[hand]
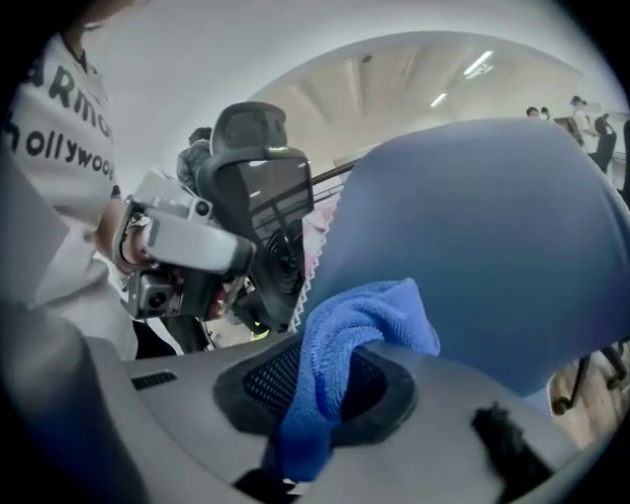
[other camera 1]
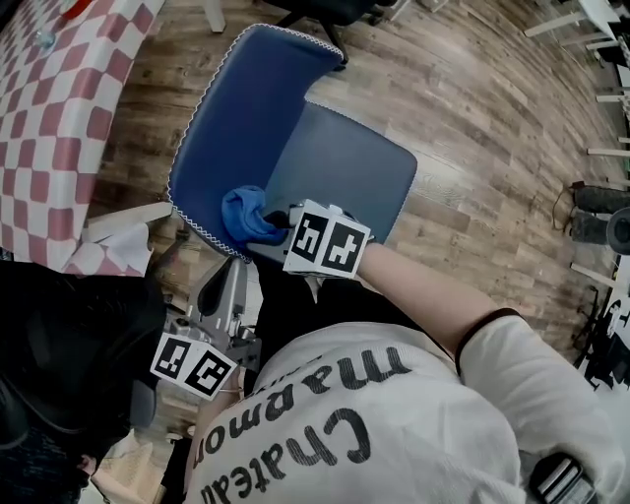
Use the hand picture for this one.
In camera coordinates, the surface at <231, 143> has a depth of 37.8 cm.
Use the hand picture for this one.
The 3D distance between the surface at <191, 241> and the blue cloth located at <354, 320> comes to 11.3 cm.
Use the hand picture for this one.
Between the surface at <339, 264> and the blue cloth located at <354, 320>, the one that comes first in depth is the blue cloth located at <354, 320>.
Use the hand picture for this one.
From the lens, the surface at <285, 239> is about 60.4 cm away.
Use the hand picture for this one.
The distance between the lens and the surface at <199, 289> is 11.7 cm.
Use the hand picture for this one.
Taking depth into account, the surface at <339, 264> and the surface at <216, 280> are 11.1 cm apart.
